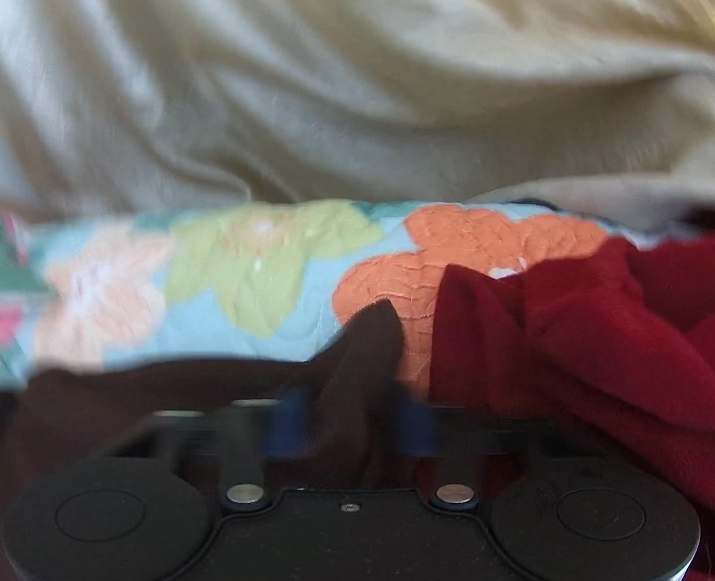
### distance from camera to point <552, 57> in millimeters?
201 mm.

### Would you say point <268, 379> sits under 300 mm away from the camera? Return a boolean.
True

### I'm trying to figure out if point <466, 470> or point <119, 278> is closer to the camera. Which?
Point <466, 470>.

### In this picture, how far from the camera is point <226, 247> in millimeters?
212 mm.

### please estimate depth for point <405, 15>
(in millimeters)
221 mm.

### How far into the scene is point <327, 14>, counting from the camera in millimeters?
250 mm.

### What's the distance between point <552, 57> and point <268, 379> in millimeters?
295 mm.

